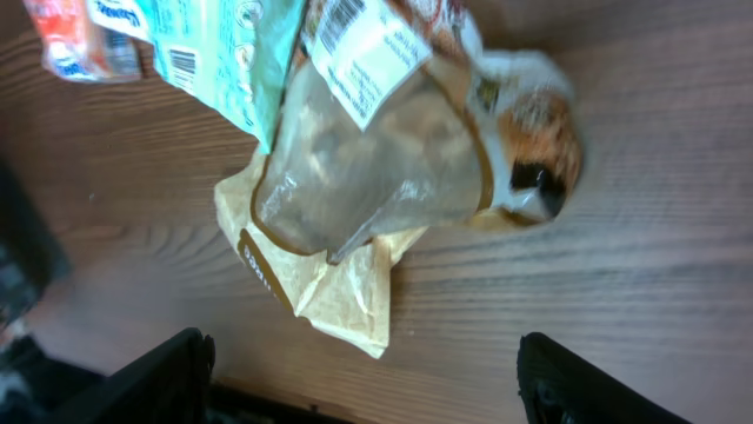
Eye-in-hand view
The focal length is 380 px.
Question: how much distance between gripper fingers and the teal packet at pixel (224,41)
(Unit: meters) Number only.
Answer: 0.152

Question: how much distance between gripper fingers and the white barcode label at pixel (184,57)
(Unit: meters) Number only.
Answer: 0.176

